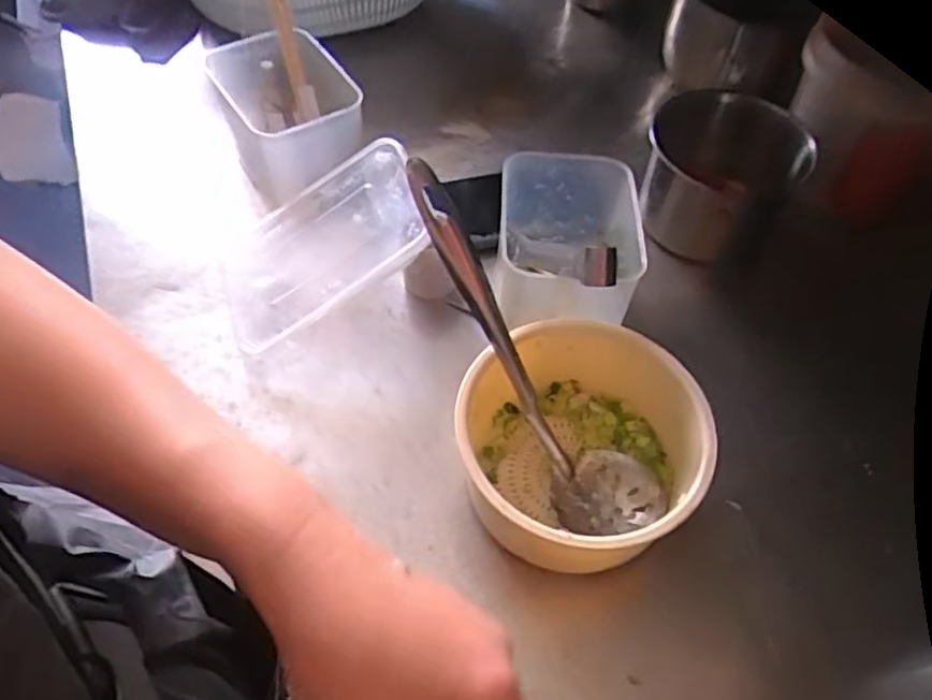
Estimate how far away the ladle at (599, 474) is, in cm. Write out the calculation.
Opposite edges: (406, 163), (663, 515)
True span ≈ 26.3 cm
Apparent span = √((663 − 406)² + (515 − 163)²) = 436 px
Focal length ≈ 710 px
Depth = focal length × true span ÷ apparent span = 710 × 26.3 ÷ 436 = 42.8 cm
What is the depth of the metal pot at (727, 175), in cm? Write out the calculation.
Opposite edges: (645, 171), (812, 171)
True span ≈ 13.5 cm
Apparent span = 812 − 645 = 167 px
Depth = focal length × true span ÷ apparent span = 710 × 13.5 ÷ 167 = 57.4 cm
